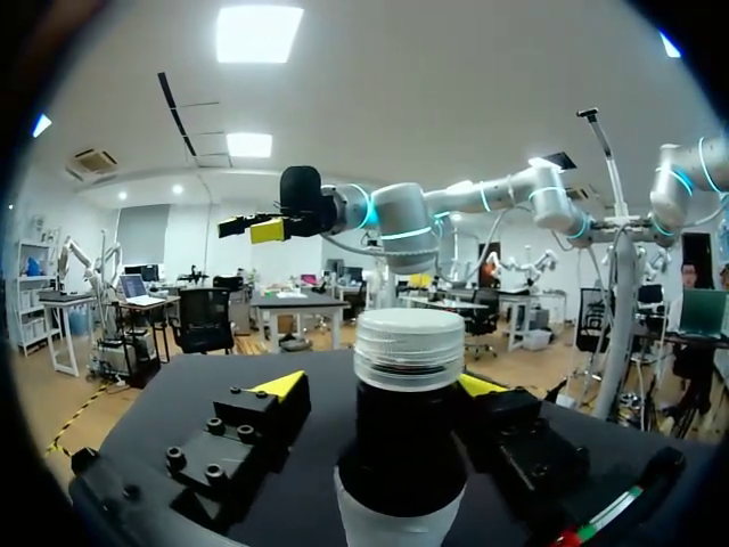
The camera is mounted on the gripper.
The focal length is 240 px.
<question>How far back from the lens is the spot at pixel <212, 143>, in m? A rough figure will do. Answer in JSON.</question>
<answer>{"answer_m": 1.74}</answer>
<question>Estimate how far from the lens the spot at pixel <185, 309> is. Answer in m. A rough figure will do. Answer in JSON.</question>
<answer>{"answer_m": 1.40}</answer>
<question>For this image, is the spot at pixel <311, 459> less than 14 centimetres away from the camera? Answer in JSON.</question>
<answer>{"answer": false}</answer>
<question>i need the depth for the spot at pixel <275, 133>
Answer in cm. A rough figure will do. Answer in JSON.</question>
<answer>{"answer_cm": 181}</answer>
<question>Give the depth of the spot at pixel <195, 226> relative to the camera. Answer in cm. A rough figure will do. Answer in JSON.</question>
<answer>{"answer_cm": 300}</answer>
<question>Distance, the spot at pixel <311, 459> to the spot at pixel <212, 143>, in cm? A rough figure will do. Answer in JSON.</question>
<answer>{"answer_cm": 268}</answer>
